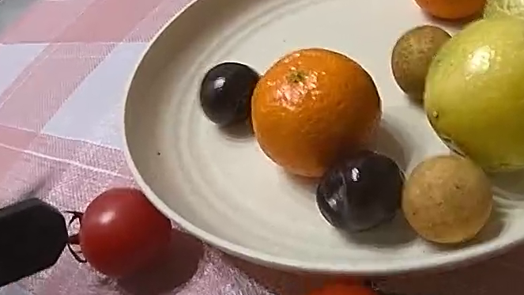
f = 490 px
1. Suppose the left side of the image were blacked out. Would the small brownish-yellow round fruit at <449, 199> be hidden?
no
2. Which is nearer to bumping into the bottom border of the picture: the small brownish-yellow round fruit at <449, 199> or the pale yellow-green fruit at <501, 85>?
the small brownish-yellow round fruit
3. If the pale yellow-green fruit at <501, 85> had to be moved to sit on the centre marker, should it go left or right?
left
